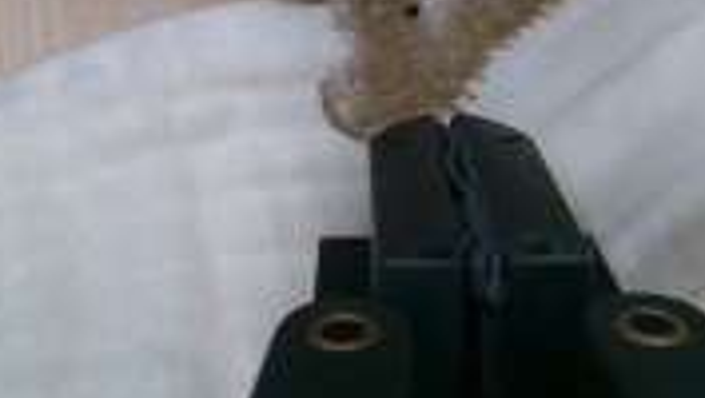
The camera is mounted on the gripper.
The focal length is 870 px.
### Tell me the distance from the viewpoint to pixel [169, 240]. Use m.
It's 0.097 meters away.

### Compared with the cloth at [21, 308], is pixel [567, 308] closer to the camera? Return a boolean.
True

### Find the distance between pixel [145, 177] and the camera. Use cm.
Maybe 10.0 centimeters.

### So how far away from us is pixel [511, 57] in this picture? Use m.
0.098 meters.

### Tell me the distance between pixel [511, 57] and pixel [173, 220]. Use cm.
About 4.3 centimeters.

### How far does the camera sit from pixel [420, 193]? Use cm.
It's roughly 8.2 centimeters from the lens.

